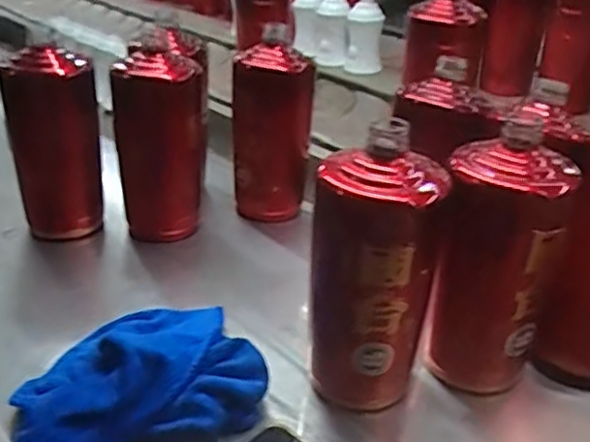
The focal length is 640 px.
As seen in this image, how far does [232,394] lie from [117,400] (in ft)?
0.235

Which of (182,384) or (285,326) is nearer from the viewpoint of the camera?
(182,384)

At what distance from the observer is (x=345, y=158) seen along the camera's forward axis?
0.399 meters

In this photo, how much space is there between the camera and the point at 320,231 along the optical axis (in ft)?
1.341

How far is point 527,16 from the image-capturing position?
850 millimetres

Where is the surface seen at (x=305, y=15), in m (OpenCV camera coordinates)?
(0.016, -0.304, 0.951)

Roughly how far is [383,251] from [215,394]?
14.3 cm

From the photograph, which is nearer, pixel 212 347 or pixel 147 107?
pixel 212 347

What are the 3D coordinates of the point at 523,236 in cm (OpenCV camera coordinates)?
(14.3, 1.0, 40.0)

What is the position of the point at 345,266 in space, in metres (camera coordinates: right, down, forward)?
(0.031, 0.028, 0.397)

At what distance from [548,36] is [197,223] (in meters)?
0.510

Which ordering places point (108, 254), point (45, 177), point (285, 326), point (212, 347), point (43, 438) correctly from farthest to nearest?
point (45, 177) → point (108, 254) → point (285, 326) → point (212, 347) → point (43, 438)

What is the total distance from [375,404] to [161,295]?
0.213 metres

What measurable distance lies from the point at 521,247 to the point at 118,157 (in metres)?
0.382

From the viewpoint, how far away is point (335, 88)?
2.946 ft

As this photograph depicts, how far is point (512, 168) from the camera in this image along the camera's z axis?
1.332 ft

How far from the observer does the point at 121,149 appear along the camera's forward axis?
0.600m

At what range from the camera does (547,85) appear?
0.476m

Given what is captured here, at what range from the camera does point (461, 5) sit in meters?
0.642

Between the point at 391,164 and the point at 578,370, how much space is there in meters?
0.237

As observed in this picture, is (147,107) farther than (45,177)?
No

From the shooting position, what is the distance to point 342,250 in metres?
0.398

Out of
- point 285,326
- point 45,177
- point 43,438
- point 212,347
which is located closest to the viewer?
point 43,438
